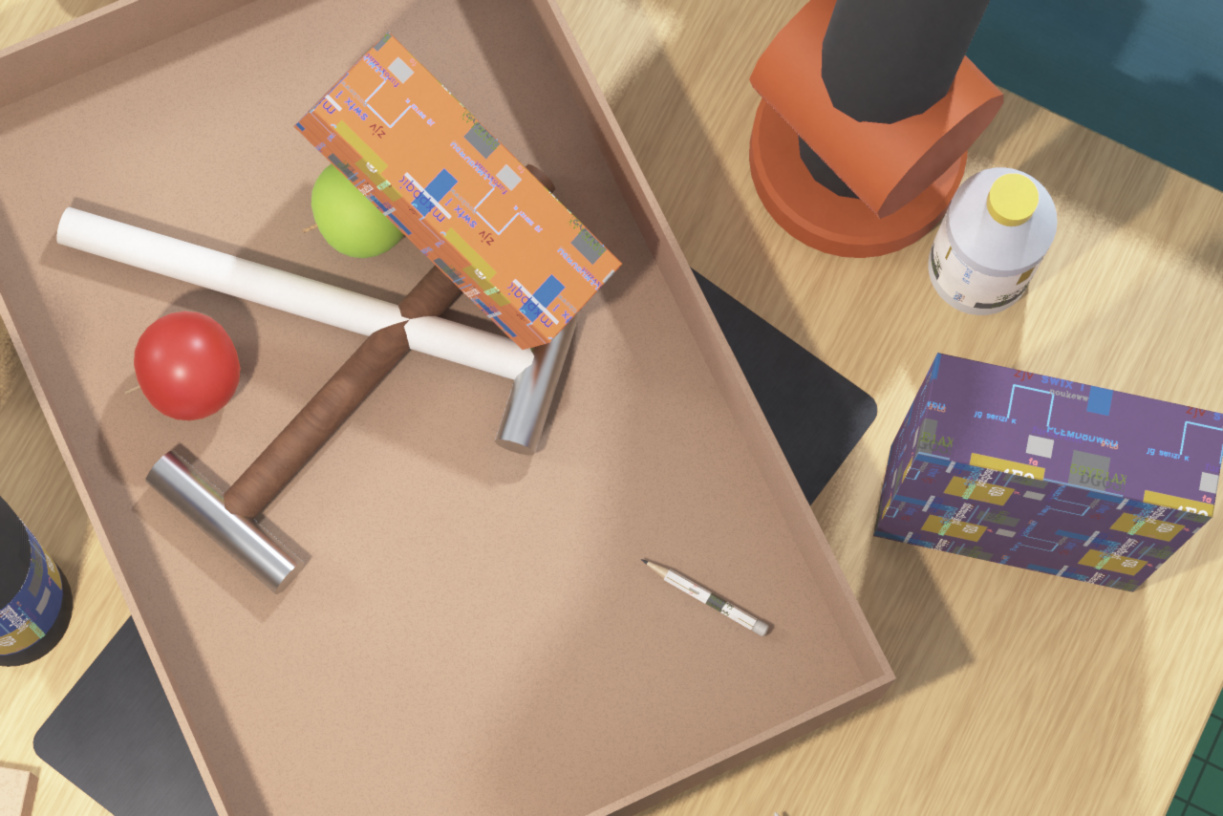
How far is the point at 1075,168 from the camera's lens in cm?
183.5

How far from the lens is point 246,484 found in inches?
68.33

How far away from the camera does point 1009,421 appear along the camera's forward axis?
1.564 metres

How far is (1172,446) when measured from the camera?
156.2cm

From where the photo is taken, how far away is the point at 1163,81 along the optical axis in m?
1.917

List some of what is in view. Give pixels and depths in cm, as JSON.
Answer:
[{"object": "hammer", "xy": [340, 312], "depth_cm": 176.8}]

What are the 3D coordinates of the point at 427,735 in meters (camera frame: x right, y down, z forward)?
(-0.114, 0.203, 1.723)

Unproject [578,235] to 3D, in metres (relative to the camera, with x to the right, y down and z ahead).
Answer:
(-0.020, -0.106, 1.704)

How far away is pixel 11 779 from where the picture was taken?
1680mm

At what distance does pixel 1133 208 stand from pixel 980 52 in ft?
0.770

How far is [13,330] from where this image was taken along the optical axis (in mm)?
1709

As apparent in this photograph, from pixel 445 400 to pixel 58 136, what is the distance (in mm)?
312

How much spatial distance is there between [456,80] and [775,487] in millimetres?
349

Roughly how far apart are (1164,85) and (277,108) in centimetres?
61.1

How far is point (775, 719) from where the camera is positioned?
173.2 cm
